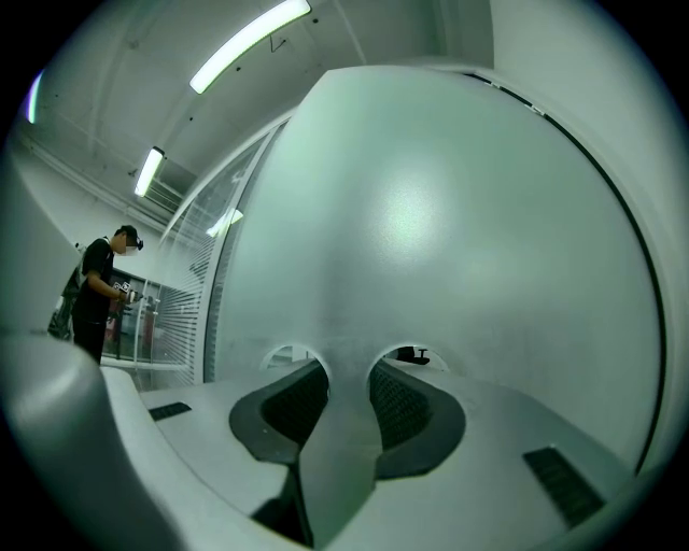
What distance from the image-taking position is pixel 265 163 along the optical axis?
62.0 centimetres

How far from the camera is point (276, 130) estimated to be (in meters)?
0.785
